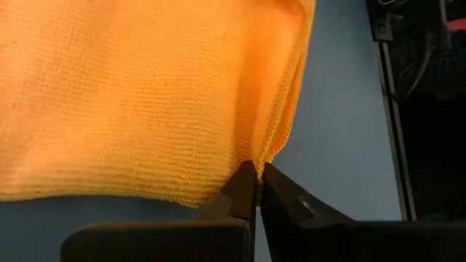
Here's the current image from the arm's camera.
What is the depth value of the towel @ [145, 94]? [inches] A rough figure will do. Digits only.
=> 4
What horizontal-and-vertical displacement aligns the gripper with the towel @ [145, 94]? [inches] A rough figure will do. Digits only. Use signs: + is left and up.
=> (2, 1)
